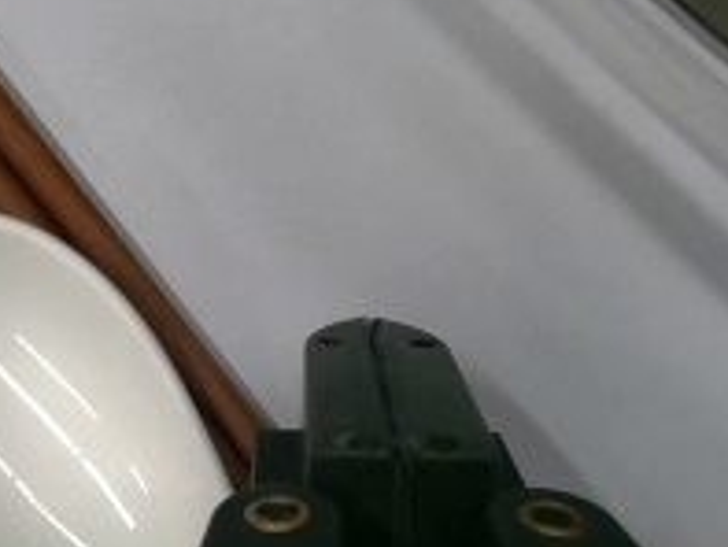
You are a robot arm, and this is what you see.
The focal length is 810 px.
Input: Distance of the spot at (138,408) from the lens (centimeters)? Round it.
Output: 10 cm.
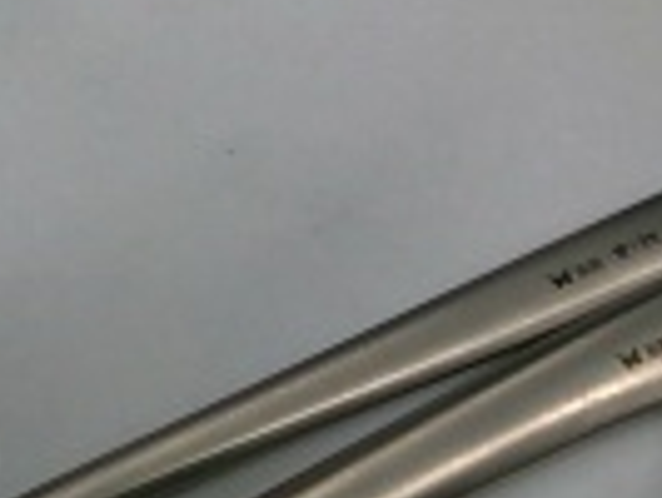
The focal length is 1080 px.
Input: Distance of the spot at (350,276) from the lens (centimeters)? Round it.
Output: 15 cm.
